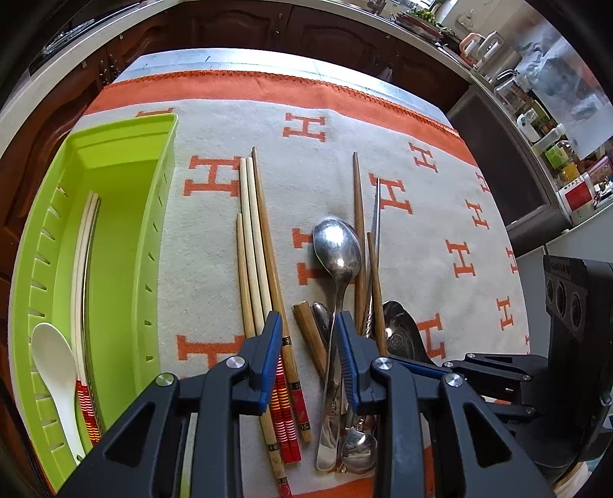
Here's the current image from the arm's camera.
**Question:** Which is the more distant of the green tray @ (x=156, y=229) and pixel (x=309, y=65)? Answer in a sentence.
**Answer:** As for the green tray @ (x=156, y=229) and pixel (x=309, y=65), the farther away is pixel (x=309, y=65).

**Question:** What's the distance to pixel (x=310, y=387) from the camera position? Answer in a sentence.
**Answer:** From where the picture was taken, pixel (x=310, y=387) is about 14.3 cm away.

**Question:** What is the distance between the camera and pixel (x=218, y=221)? Answer in a sentence.
**Answer:** From the lens, pixel (x=218, y=221) is about 16.5 cm away.

**Question:** Camera distance of pixel (x=367, y=158)? Answer in a sentence.
**Answer:** Relative to the camera, pixel (x=367, y=158) sits at a depth of 23.7 cm.

